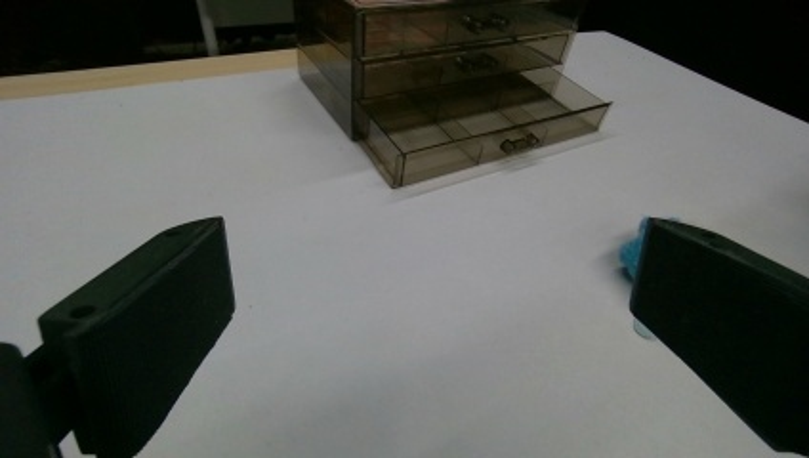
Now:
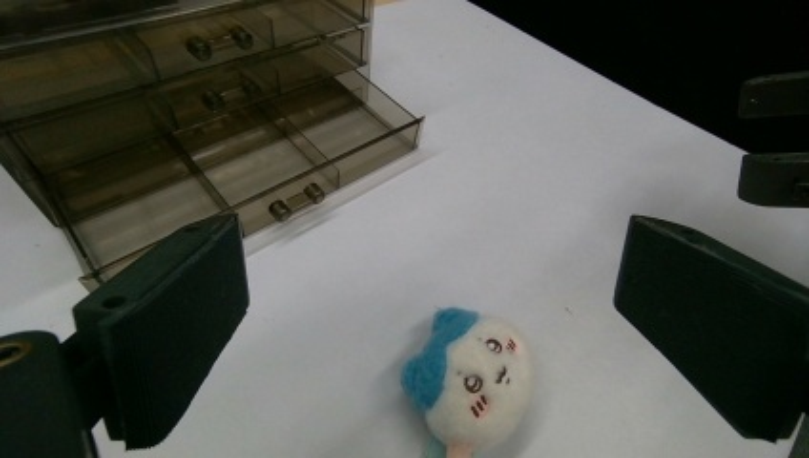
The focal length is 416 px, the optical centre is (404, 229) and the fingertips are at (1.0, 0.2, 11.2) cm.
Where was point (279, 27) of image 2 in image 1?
[519, 20]
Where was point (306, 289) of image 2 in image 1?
[529, 201]
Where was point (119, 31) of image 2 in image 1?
[439, 5]
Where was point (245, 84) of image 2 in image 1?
[488, 61]
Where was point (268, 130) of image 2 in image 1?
[484, 103]
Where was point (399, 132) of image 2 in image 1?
[589, 111]
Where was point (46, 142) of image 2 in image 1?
[372, 76]
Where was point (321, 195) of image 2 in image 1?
[534, 145]
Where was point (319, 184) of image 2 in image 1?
[535, 134]
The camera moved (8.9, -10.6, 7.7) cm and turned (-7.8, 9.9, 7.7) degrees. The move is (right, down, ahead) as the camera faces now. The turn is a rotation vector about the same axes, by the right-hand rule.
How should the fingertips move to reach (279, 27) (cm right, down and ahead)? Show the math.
Match in image 1: (519, 20)
Lens distortion: small
Without the rotation = (519, 20) rotated by (7.8, -9.9, -7.7) degrees = (417, -59)
Disparity in x = 417 − 279 = 138 px
Pixels from centre = 417 − 404 = 13 px
Depth = (focal length × move right − pixels from centre × move ahead) ÷ disparity = (416 × 8.9 − 13 × 7.7) ÷ 138 = (3702.4 − 100.1) ÷ 138 = 3602.3 ÷ 138 = 26.1 cm
Right of the camera = (x − centre x) × depth ÷ focal length = (279 − 404) × 26.1 ÷ 416 = -7.8 cm
Down from the camera = (y − centre y) × depth ÷ focal length = (27 − 229) × 26.1 ÷ 416 = -12.7 cm
From the fingertips = (right, down, depth) − fingertips = (-7.8, -12.7, 26.1) − (1.0, 0.2, 11.2) = (-8.8, -12.9, 14.9) cm
Between the fingers? no
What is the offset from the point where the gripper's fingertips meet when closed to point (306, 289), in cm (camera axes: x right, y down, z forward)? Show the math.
Match in image 1: (529, 201)
Lens distortion: small
Without the rotation = (529, 201) rotated by (7.8, -9.9, -7.7) degrees = (447, 134)
Disparity in y = 134 − 289 = -155 px
Pixels from centre = 134 − 229 = -95 px
Depth = (focal length × move down − pixels from centre × move ahead) ÷ disparity = (416 × (-10.6) − (-95) × 7.7) ÷ (-155) = (-4409.6 − (-731.5)) ÷ (-155) = -3678.1 ÷ (-155) = 23.7 cm
Right of the camera = (x − centre x) × depth ÷ focal length = (306 − 404) × 23.7 ÷ 416 = -5.6 cm
Down from the camera = (y − centre y) × depth ÷ focal length = (289 − 229) × 23.7 ÷ 416 = 3.4 cm
From the fingertips = (right, down, depth) − fingertips = (-5.6, 3.4, 23.7) − (1.0, 0.2, 11.2) = (-6.6, 3.2, 12.5) cm
Between the fingers? no
